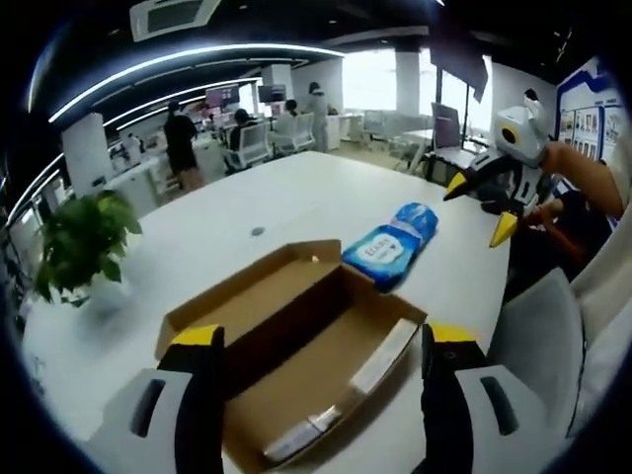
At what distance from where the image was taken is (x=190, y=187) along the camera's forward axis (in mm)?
2253

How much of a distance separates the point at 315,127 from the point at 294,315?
360.2 cm

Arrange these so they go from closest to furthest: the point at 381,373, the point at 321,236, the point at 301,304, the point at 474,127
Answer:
the point at 381,373 < the point at 301,304 < the point at 321,236 < the point at 474,127

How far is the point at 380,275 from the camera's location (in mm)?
355

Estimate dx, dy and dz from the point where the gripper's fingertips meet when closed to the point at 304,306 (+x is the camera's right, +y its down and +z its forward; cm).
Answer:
(-2.5, 5.3, 16.5)

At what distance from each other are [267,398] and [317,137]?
372.7 centimetres

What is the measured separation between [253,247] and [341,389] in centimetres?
38.5

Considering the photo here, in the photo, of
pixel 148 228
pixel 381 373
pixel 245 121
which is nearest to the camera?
pixel 381 373

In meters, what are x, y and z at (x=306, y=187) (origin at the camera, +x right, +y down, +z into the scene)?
(-0.066, -0.183, 0.783)

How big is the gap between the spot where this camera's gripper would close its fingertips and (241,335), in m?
0.158

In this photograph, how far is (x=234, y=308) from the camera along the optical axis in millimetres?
316

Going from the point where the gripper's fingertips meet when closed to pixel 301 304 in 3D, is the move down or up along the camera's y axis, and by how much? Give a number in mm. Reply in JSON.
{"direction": "down", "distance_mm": 48}

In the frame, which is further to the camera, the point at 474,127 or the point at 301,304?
the point at 474,127

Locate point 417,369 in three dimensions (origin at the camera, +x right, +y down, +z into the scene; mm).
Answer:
(142, 204, 245)

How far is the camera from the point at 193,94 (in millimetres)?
4261

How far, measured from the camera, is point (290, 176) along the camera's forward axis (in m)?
0.897

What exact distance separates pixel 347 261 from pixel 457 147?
1.018 metres

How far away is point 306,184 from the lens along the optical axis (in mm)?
811

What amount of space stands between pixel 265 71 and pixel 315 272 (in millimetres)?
6831

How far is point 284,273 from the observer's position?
403mm

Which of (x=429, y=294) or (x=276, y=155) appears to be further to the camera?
(x=276, y=155)

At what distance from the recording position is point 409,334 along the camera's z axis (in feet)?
0.779

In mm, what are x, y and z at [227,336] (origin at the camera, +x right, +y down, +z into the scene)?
(-126, 133, 230)

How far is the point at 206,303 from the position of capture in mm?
325

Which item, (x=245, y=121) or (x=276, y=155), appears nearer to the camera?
(x=245, y=121)

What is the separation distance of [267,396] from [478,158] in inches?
18.30

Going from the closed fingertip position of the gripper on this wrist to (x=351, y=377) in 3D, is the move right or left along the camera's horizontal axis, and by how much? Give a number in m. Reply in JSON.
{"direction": "right", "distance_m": 0.042}
